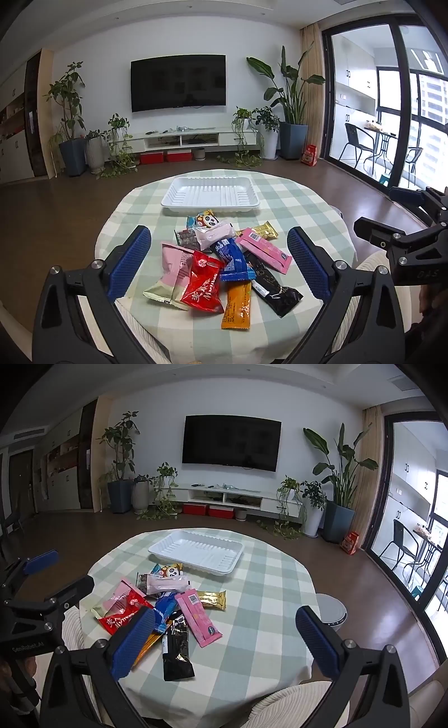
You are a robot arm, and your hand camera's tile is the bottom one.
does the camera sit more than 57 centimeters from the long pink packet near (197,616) No.
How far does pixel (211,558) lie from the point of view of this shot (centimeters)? 54.2 centimeters.
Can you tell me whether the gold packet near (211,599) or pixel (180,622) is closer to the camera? Pixel (180,622).
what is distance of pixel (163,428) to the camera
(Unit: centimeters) 187.9 centimeters.
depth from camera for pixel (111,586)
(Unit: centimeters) 37.4 centimeters.
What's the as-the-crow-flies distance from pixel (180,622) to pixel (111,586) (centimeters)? 22.7 centimeters.
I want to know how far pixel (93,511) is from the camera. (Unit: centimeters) 240.0 centimeters.
